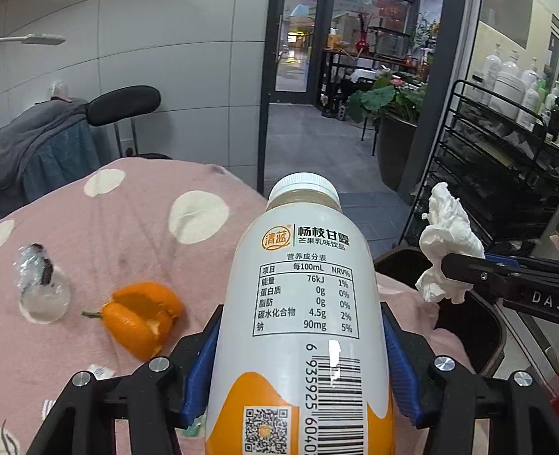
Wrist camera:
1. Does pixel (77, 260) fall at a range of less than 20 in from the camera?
Yes
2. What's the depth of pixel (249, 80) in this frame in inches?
About 43.4 in
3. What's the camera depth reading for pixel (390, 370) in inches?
About 3.3 in
